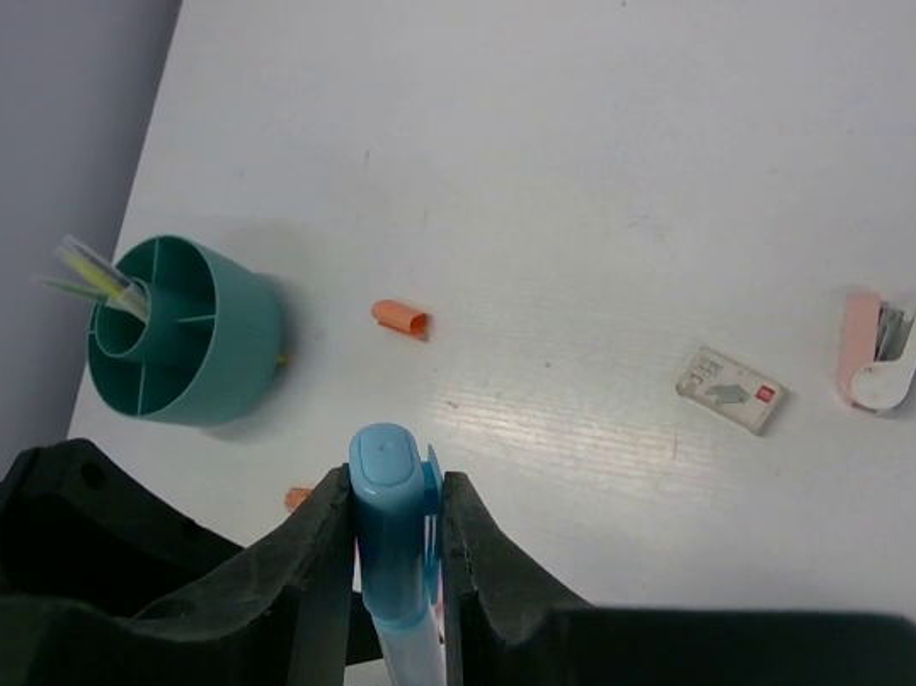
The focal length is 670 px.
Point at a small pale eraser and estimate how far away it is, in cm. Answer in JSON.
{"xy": [714, 382], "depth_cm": 39.9}
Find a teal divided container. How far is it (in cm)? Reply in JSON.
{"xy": [184, 349], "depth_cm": 52.4}
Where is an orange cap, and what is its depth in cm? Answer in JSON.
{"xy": [397, 315], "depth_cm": 50.7}
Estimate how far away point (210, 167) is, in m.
0.658
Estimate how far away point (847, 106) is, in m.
0.401
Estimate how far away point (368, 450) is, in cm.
13.2
